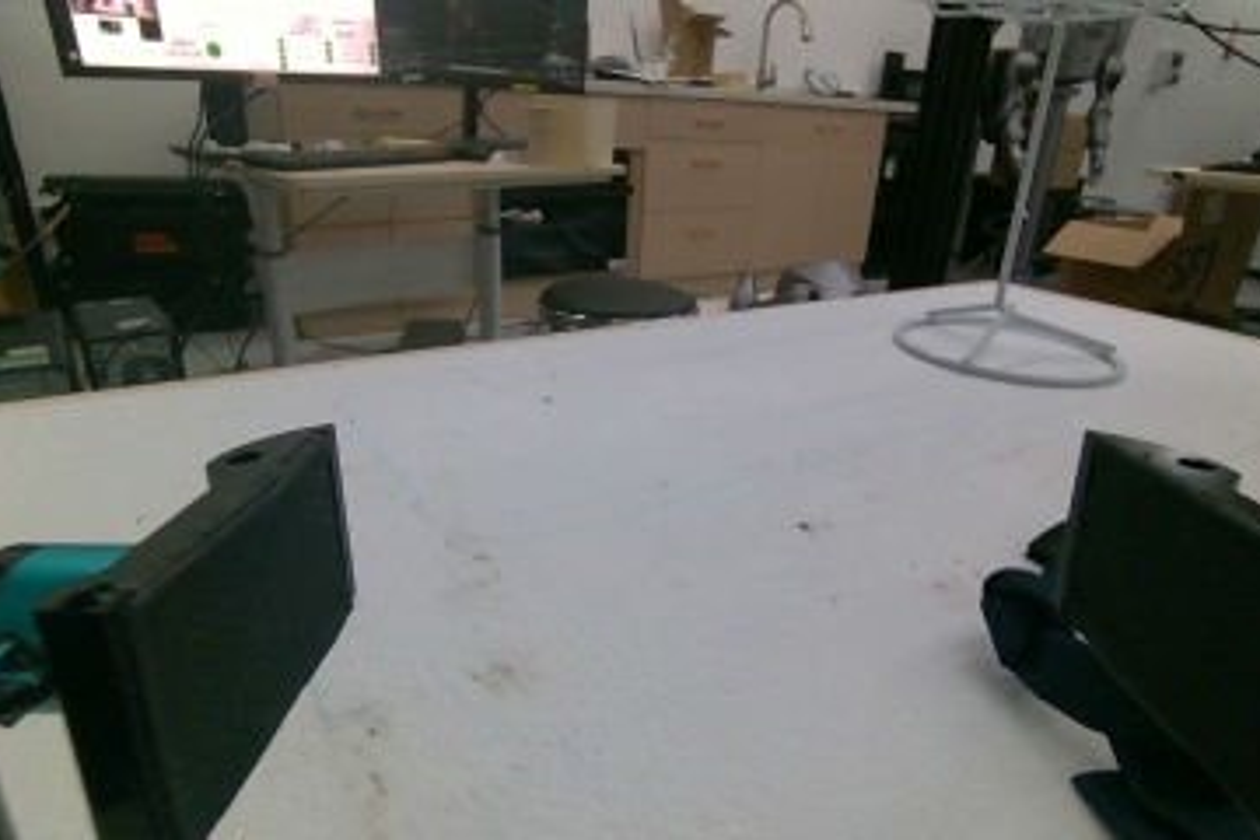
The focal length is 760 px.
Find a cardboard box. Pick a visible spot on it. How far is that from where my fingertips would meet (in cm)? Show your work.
Where the fingertips would meet: at (696, 461), depth ≈ 11.2 cm
Cardboard box: at (1153, 264), depth ≈ 201.9 cm
Ahead = object depth - fingertip depth = 201.9 - 11.2 = 190.7 cm
Right of the fingertips ≈ 141.1 cm
Down from the fingertips ≈ -41.5 cm
Total distance = √(ahead² + right² + down²) = √(190.7² + 141.1² + (-41.5)²) = 240.8 cm
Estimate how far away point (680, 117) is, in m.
2.85
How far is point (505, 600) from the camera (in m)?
0.23
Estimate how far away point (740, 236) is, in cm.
315.8
